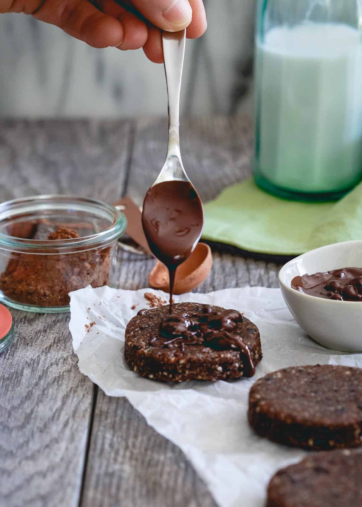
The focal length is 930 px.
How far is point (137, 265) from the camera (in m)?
0.572
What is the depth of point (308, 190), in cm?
64.1
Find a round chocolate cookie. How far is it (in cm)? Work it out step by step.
Position in the image: (192, 343)
Opposite edges: (125, 341), (260, 345)
Size in the image = √((260 - 125)² + (345 - 341)²) = 135 px
Real size ≈ 6.4 cm
Depth = focal length · real size / size in the image = 930 · 6.4 / 135 = 44.1 cm
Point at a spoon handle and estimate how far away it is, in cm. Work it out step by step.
Position in the image: (173, 84)
Opposite edges: (173, 32), (173, 155)
Size in the image = 155 - 32 = 123 px
Real size ≈ 6.4 cm
Depth = focal length · real size / size in the image = 930 · 6.4 / 123 = 48.4 cm
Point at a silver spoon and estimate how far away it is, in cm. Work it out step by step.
Position in the image: (172, 180)
Opposite edges: (170, 310), (174, 32)
Size in the image = √((174 - 170)² + (310 - 32)²) = 278 px
Real size ≈ 14.3 cm
Depth = focal length · real size / size in the image = 930 · 14.3 / 278 = 47.8 cm
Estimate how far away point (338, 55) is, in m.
0.600
